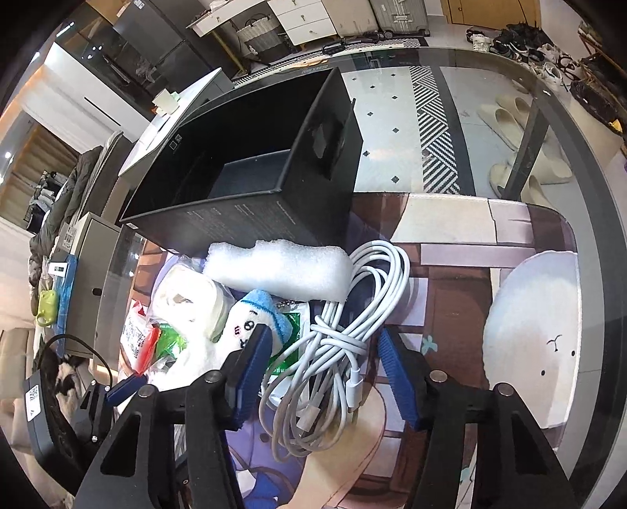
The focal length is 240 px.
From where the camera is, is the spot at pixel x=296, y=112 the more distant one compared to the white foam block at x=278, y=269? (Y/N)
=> Y
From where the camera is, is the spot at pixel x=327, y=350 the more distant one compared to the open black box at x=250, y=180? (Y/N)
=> N
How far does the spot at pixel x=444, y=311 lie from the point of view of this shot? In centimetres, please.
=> 12.0 centimetres
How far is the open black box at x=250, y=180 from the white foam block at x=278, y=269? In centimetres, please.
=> 13.2 centimetres
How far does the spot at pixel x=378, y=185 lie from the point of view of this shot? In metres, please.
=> 0.664 metres
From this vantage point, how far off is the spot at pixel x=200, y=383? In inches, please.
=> 2.7 inches
